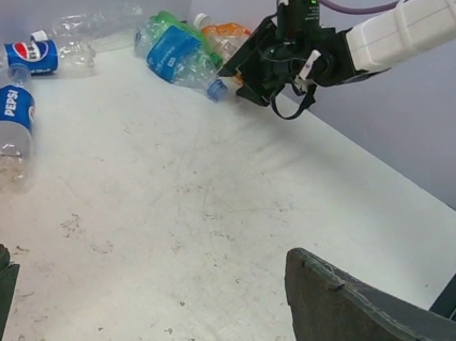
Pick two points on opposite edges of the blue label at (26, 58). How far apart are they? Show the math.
Actual span ≈ 7.4 cm
Edges: (8, 60), (57, 56)
Span in the image = √((57 - 8)² + (60 - 56)²) = 49 px
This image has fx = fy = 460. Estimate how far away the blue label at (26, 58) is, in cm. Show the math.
Distance from the camera = focal length × actual span / span in the image = 460 × 7.4 / 49 = 69.5 cm
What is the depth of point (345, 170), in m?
0.745
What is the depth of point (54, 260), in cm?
51.2
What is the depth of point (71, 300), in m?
0.482
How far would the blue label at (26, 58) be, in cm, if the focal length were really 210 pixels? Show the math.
Distance from the camera = focal length × actual span / span in the image = 210 × 7.4 / 49 = 31.7 cm
